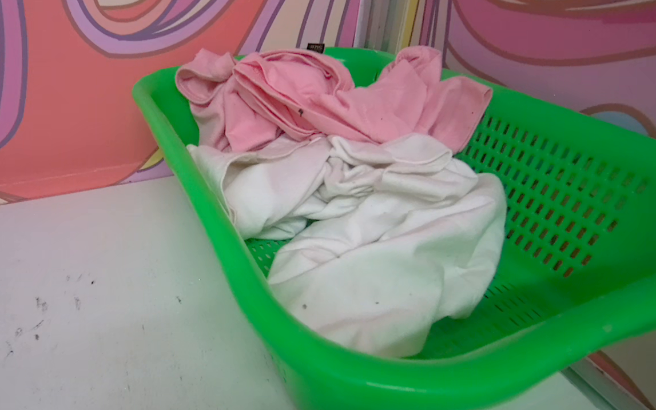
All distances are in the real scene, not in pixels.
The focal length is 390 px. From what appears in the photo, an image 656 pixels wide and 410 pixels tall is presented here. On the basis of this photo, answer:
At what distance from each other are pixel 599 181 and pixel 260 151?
234 millimetres

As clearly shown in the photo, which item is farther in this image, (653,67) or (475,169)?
(475,169)

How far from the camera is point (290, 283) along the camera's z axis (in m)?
0.218

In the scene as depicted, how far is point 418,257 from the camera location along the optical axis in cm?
24.2

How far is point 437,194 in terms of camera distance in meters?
0.281

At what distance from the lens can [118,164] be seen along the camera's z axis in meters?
0.396

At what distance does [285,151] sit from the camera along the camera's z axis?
30.8cm

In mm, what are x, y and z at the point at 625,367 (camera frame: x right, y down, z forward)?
(165, 90, 263)

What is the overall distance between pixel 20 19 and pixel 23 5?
12mm

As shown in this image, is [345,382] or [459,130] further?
[459,130]

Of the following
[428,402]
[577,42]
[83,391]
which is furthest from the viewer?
[577,42]

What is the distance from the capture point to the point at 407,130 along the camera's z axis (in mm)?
344

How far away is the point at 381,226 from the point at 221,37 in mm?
263

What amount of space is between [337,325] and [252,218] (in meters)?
0.097

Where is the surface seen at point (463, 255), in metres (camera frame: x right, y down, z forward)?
(0.079, 0.031, 0.262)

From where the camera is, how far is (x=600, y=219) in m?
0.278

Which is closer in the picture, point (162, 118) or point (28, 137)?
point (162, 118)

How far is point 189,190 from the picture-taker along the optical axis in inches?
7.67

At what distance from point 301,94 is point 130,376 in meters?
0.248

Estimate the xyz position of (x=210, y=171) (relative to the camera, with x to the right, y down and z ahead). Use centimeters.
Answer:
(-7.4, -1.9, 23.2)

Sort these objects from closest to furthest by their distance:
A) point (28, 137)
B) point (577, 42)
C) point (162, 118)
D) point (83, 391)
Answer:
1. point (83, 391)
2. point (162, 118)
3. point (577, 42)
4. point (28, 137)

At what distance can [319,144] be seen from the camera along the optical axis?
316mm

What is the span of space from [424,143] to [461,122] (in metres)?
0.068
